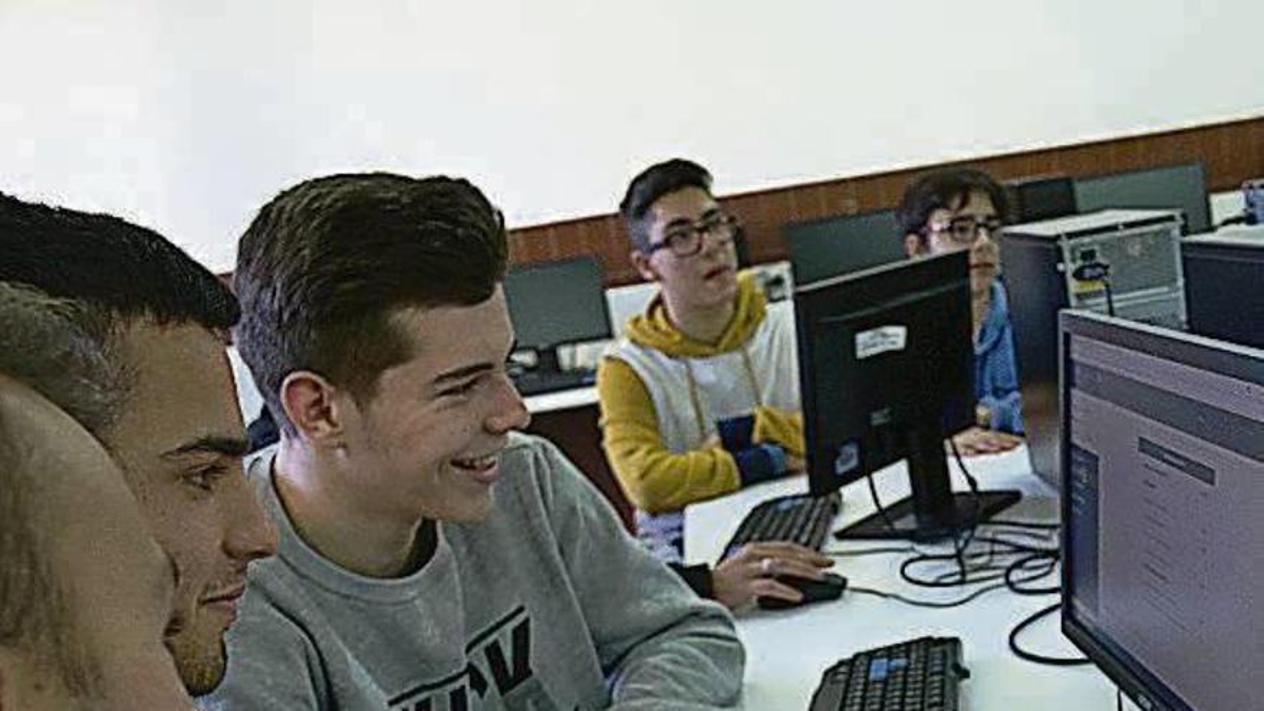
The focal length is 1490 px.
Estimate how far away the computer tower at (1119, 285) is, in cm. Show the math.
Opposite edges: (1054, 219), (1054, 487)
Actual size ≈ 34.6 cm
Apparent size = 487 - 219 = 268 px
Depth = focal length * actual size / apparent size = 1490 * 34.6 / 268 = 192.4 cm
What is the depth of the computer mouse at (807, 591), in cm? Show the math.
Opposite edges: (759, 599), (846, 590)
Actual size ≈ 11.0 cm
Apparent size = sqrt((846 - 759)^2 + (599 - 590)^2) = 87 px
Depth = focal length * actual size / apparent size = 1490 * 11.0 / 87 = 188.4 cm
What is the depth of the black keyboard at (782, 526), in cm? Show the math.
Opposite edges: (722, 559), (841, 494)
Actual size ≈ 20.0 cm
Apparent size = sqrt((841 - 722)^2 + (559 - 494)^2) = 136 px
Depth = focal length * actual size / apparent size = 1490 * 20.0 / 136 = 219.1 cm
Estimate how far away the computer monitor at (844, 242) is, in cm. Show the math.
Opposite edges: (787, 254), (899, 229)
Actual size ≈ 34.7 cm
Apparent size = sqrt((899 - 787)^2 + (254 - 229)^2) = 115 px
Depth = focal length * actual size / apparent size = 1490 * 34.7 / 115 = 449.6 cm
